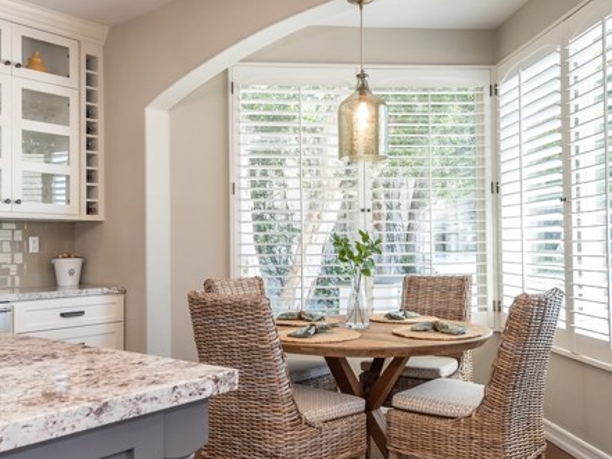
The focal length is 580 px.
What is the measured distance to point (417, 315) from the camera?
10.4 feet

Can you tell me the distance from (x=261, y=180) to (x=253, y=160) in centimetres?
15

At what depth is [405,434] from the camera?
2.37 meters

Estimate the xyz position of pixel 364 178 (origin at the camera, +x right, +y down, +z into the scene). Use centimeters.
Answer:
(40, -35, 400)

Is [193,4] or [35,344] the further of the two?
[193,4]

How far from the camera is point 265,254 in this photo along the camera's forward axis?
3.91 metres

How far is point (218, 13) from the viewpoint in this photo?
10.8 feet

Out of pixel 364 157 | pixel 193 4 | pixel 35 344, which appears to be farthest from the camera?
pixel 193 4

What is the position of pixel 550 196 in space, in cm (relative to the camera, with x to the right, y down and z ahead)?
(141, -19, 340)

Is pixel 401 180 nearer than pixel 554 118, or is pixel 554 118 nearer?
pixel 554 118

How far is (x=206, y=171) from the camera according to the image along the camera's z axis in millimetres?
3943

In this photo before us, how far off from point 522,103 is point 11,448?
3.65 m

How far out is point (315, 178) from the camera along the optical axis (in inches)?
156

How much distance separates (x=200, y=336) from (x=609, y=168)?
2.10 meters

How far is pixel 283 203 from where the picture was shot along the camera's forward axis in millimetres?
3932

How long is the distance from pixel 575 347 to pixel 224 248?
2.22 meters

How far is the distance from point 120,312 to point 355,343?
6.44ft

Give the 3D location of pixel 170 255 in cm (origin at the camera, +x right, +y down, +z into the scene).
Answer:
(-90, 17, 383)

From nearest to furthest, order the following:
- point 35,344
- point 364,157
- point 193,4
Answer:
point 35,344 → point 364,157 → point 193,4

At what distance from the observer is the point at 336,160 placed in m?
3.97

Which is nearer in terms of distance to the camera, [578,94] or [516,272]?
[578,94]

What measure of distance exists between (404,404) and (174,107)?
2499 mm

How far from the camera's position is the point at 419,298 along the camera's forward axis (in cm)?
359
